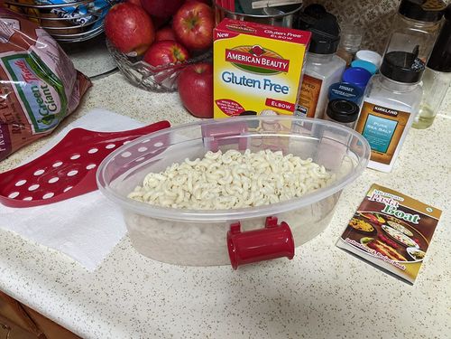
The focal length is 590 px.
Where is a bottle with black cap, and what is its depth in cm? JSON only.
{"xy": [391, 106], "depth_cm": 75.2}
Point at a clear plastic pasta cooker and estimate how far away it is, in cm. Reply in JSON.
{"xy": [243, 221], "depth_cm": 66.1}
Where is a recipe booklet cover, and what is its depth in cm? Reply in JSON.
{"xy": [391, 231], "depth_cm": 71.1}
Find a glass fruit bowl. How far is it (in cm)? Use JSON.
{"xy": [152, 72], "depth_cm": 90.7}
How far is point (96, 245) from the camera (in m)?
0.700
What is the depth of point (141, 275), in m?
0.677
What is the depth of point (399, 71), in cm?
72.9
